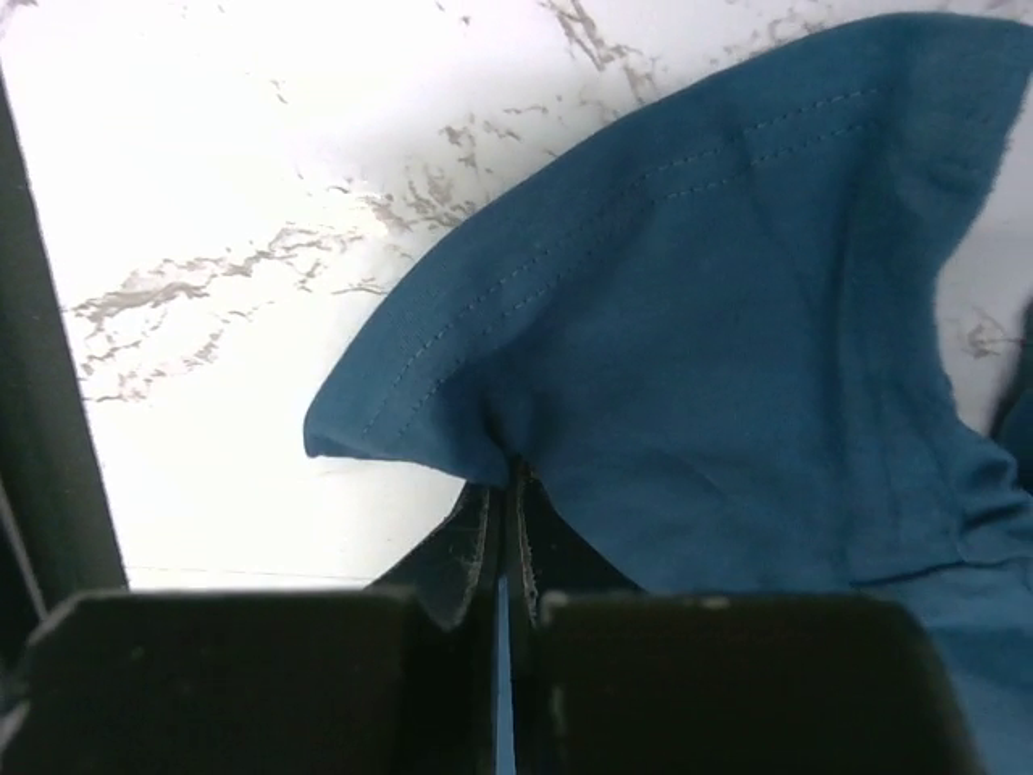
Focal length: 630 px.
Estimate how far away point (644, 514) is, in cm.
15.5
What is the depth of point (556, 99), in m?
0.11
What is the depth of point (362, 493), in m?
0.15
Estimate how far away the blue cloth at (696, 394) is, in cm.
13.8
